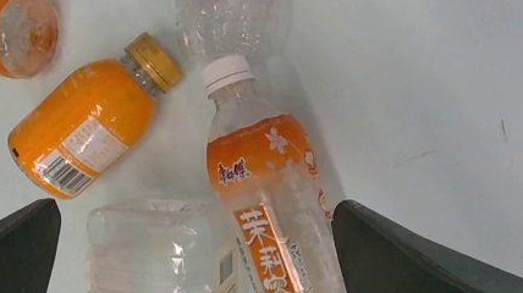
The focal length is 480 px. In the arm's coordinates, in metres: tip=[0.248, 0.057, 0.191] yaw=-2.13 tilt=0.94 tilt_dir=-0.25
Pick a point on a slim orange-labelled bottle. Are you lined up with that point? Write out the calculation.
Slim orange-labelled bottle: at (291, 261)
Spot straight below the gripper: (281, 182)
Gap right in the image ≈ 0.005 m
Gap up in the image ≈ -0.042 m
Image right, in the arm's axes = (cos(yaw), sin(yaw)) = (cos(-2.13), sin(-2.13)) = (-0.531, -0.848)
Image up, in the arm's axes = (-sin(yaw), cos(yaw)) = (0.848, -0.531)
Move = gap right * image right + gap up * image up = 0.005 * (-0.531, -0.848) + (-0.042) * (0.848, -0.531) = (-0.038, 0.018) m
Target = tip + move = (0.248, 0.057) + (-0.038, 0.018) = (0.210, 0.075) m
Distance to move = sqrt((-0.038)^2 + 0.018^2) = 0.042 m
Lined up (within 0.02 m)? 0.042 >= 0.02, so no
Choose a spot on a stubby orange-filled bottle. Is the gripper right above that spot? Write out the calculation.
Stubby orange-filled bottle: at (89, 127)
Spot straight below the gripper: (281, 182)
Gap right in the image ≈ -0.117 m
Gap up in the image ≈ 0.033 m
Image right, in the arm's axes = (cos(yaw), sin(yaw)) = (cos(-2.13), sin(-2.13)) = (-0.531, -0.848)
Image up, in the arm's axes = (-sin(yaw), cos(yaw)) = (0.848, -0.531)
Move = gap right * image right + gap up * image up = -0.117 * (-0.531, -0.848) + 0.033 * (0.848, -0.531) = (0.090, 0.082) m
Target = tip + move = (0.248, 0.057) + (0.090, 0.082) = (0.338, 0.139) m
Distance to move = sqrt(0.090^2 + 0.082^2) = 0.122 m
Lined up (within 0.02 m)? 0.122 >= 0.02, so no
